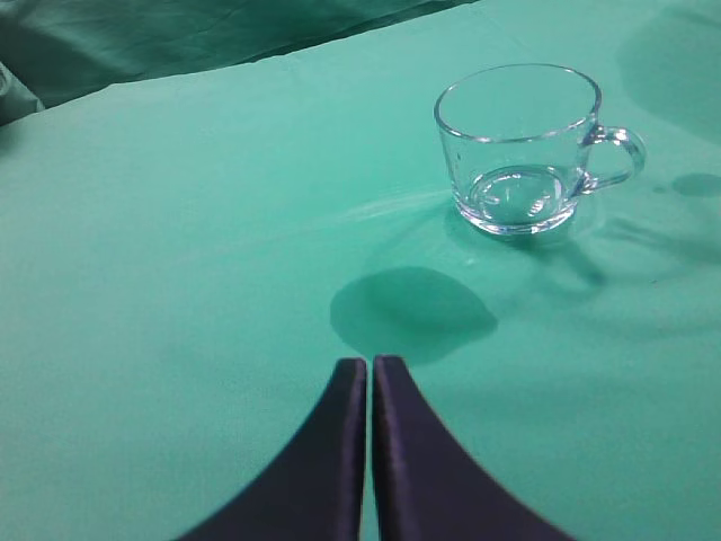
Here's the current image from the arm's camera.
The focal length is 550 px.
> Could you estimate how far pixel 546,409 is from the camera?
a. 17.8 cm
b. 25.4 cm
b
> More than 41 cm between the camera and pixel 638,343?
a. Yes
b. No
b
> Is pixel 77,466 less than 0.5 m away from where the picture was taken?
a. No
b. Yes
b
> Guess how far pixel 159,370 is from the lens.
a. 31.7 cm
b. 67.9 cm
a
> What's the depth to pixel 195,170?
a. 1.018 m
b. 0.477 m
b
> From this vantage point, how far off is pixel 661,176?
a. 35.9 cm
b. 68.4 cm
a
